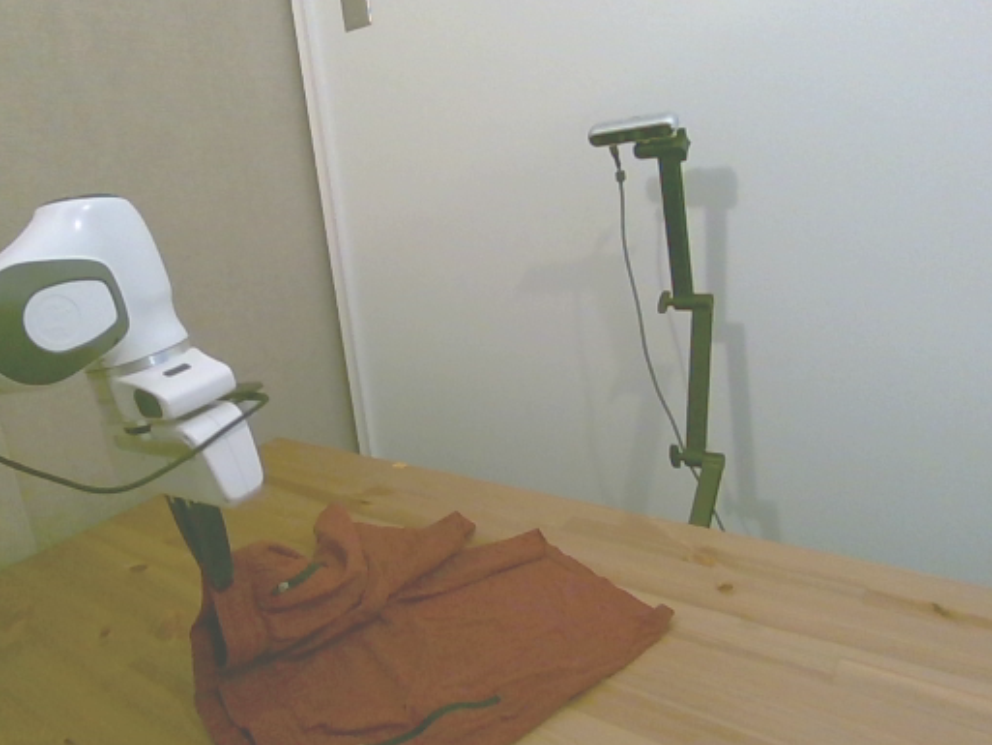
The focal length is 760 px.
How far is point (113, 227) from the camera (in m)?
0.572
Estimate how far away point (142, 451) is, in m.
0.650
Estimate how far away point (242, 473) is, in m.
0.578
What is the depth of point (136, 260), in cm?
58.2
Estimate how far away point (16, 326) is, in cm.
49.6
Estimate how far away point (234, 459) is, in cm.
57.4
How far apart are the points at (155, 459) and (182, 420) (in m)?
0.092
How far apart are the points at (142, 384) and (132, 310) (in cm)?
5.7
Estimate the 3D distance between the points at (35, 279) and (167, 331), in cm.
11.7
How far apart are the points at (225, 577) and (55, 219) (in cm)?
33.3
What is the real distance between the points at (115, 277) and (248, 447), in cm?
16.2
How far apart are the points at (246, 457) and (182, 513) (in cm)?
11.8
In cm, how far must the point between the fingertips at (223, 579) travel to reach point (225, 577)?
1.0
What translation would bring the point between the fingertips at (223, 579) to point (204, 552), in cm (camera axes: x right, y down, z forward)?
-1.2, -3.0, -2.2
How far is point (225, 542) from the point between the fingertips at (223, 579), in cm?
3.9
